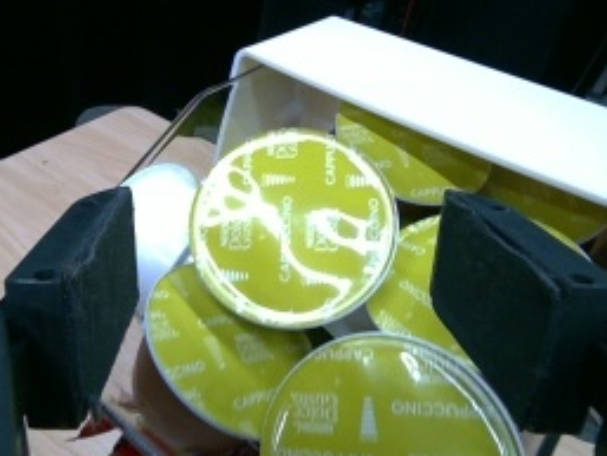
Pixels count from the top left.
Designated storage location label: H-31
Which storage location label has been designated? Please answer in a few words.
H-31
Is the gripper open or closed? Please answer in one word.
Open
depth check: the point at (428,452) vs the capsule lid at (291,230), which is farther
the capsule lid at (291,230)
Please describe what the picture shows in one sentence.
Two dark gripper fingers are positioned around several round capsules with yellow-green printed lids, beside and partly inside a white container.
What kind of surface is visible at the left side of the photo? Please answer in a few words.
A light wooden surface
